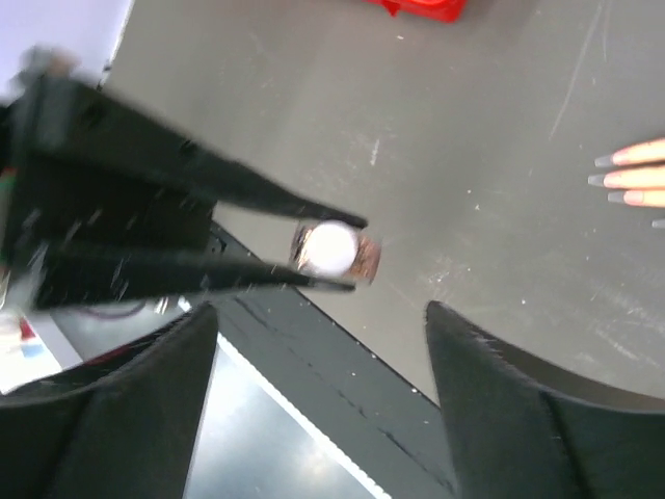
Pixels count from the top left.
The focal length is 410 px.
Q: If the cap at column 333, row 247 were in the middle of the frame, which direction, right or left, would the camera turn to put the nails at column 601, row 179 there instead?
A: right
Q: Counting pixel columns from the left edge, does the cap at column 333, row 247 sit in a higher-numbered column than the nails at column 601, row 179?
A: no
